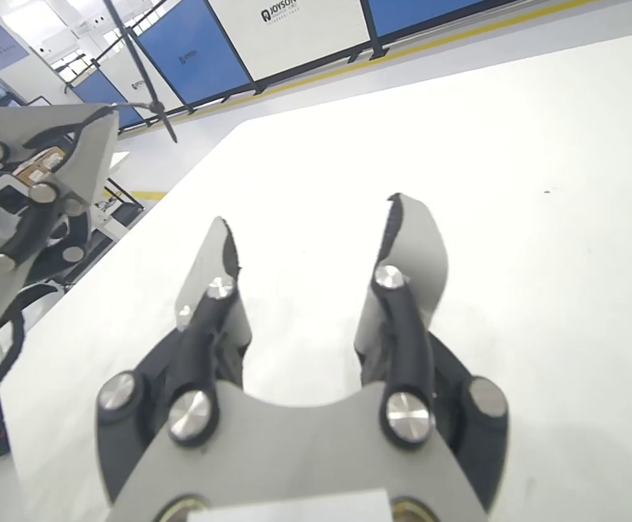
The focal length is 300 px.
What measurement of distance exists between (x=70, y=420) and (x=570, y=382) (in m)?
0.381

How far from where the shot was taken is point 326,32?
6.689 feet

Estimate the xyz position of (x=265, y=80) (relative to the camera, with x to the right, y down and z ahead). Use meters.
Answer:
(-0.489, -1.816, 2.609)

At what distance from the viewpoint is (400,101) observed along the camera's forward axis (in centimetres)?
36.8

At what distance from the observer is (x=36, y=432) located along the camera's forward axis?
0.282m

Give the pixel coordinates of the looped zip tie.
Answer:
[114,18]

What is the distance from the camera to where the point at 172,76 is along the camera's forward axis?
2986mm

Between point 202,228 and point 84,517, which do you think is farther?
point 202,228

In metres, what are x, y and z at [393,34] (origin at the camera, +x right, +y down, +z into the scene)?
(0.590, -1.675, 1.896)

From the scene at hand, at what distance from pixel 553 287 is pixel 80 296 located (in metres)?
0.535

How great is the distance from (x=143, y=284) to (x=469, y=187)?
383 millimetres

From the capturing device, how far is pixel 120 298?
0.361m

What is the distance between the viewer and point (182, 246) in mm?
376

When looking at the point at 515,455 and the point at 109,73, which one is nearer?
the point at 515,455

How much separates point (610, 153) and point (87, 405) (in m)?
0.484

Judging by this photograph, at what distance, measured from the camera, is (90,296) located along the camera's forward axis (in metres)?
0.394

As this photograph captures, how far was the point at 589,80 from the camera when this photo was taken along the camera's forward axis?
0.813 ft

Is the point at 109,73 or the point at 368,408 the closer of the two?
the point at 368,408
